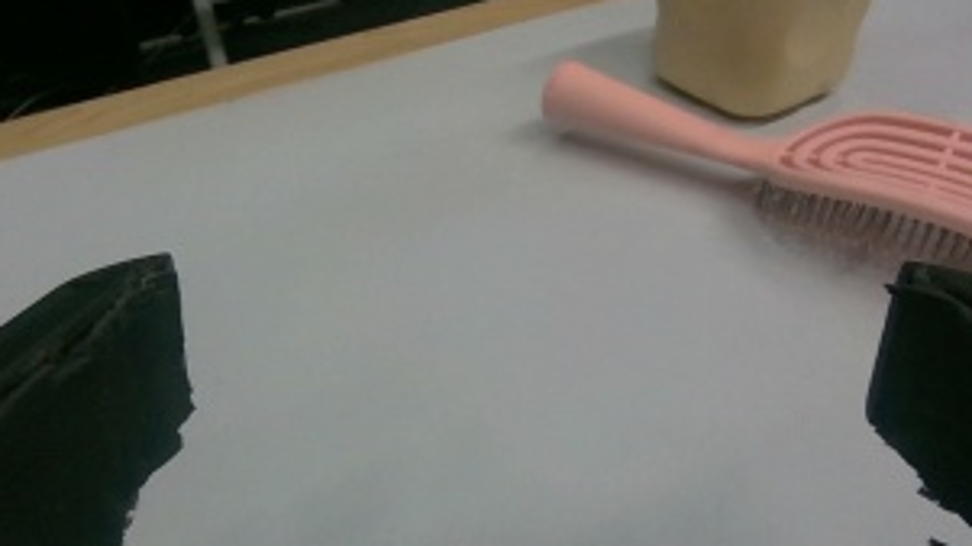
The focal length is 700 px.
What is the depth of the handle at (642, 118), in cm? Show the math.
Real size ≈ 10.5 cm
Edges: (546, 86), (769, 160)
Size in pixels = √((769 − 546)² + (160 − 86)²) = 235 px
Distance = focal length × real size / size in pixels = 700 × 10.5 / 235 = 31.3 cm
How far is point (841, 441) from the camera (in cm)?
21.0
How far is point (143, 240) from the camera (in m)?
0.301
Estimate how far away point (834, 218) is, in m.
0.271
